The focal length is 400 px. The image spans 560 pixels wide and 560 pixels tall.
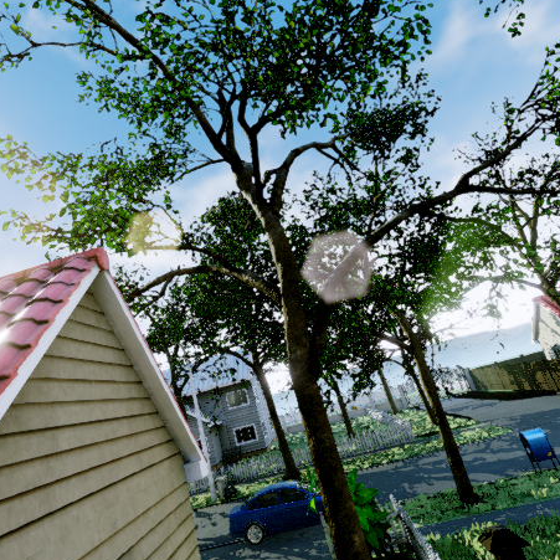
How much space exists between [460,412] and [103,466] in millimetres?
33582

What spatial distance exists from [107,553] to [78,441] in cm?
124

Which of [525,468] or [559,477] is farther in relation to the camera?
[525,468]

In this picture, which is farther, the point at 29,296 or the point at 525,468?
the point at 525,468

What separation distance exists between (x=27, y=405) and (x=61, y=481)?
2.91 ft

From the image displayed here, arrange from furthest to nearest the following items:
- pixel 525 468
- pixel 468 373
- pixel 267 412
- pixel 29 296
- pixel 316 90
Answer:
pixel 468 373
pixel 267 412
pixel 525 468
pixel 316 90
pixel 29 296

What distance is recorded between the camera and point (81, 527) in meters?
4.11

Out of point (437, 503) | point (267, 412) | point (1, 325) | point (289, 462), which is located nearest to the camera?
point (1, 325)

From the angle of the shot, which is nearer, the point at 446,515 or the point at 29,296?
the point at 29,296

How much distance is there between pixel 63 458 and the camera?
4093 mm

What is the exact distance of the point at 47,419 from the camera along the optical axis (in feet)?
13.0

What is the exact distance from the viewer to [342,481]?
638 cm

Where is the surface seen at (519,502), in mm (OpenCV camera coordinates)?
(6614, 6192, 12702)

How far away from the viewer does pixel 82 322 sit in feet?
16.8

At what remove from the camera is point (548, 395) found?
31.4 m

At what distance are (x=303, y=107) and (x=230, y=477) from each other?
991 inches

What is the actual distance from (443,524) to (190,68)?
13.2 metres

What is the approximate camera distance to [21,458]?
3478 millimetres

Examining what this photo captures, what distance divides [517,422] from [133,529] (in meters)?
24.6

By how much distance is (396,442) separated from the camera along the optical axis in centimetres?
2658

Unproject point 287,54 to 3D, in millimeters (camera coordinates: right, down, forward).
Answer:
(96, -4036, 6830)

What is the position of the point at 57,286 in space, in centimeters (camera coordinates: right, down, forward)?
(-268, 7, 448)

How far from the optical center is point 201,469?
760 cm
